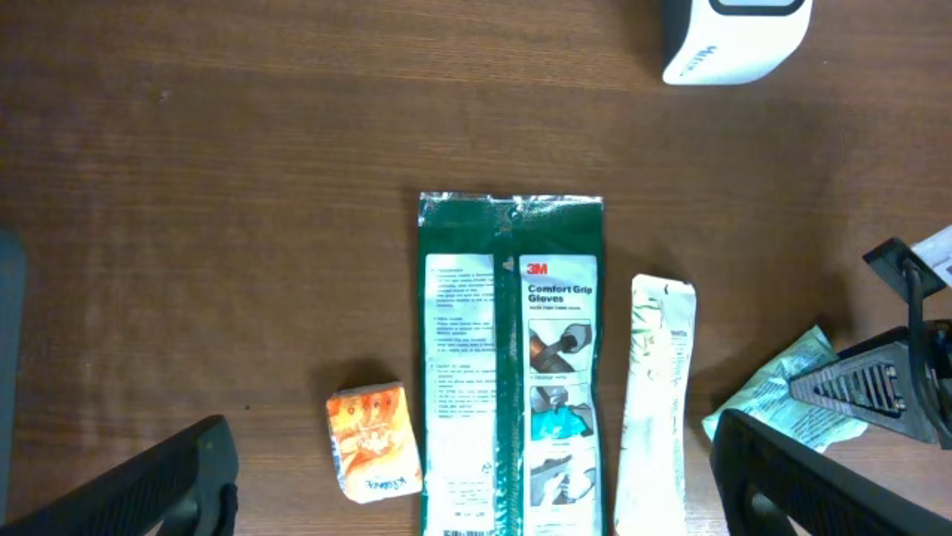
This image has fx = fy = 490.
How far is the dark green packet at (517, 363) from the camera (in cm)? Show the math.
Physical span ≈ 12.9 cm
Opposite edges: (423, 364), (597, 363)
Span in pixels = sqrt((597 - 423)^2 + (364 - 363)^2) = 174 px
Depth = focal length * physical span / span in pixels = 490 * 12.9 / 174 = 36.3 cm
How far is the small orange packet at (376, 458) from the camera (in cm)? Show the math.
Physical span ≈ 7.7 cm
Opposite edges: (362, 387), (384, 498)
Span in pixels = sqrt((384 - 362)^2 + (498 - 387)^2) = 113 px
Depth = focal length * physical span / span in pixels = 490 * 7.7 / 113 = 33.4 cm
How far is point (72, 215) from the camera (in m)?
0.341
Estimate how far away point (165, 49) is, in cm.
35.4
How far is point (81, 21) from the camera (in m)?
0.349
